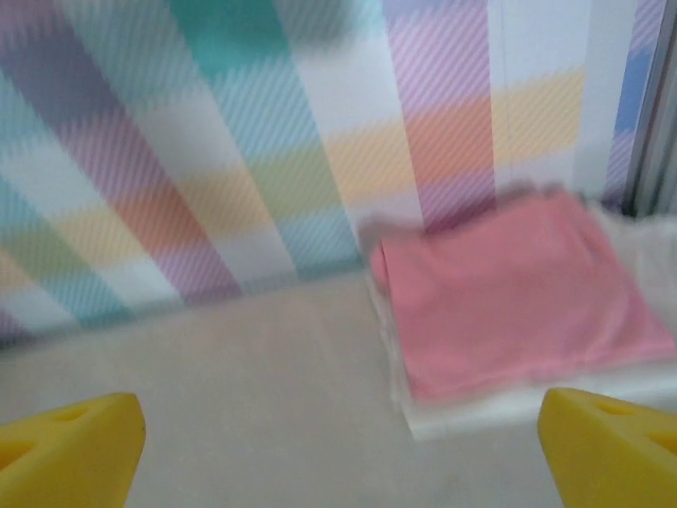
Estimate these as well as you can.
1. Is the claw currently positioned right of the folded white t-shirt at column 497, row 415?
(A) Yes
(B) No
(B)
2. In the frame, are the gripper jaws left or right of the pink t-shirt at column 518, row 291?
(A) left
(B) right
(A)
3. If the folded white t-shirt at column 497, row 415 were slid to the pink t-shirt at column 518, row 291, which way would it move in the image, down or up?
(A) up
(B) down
(A)
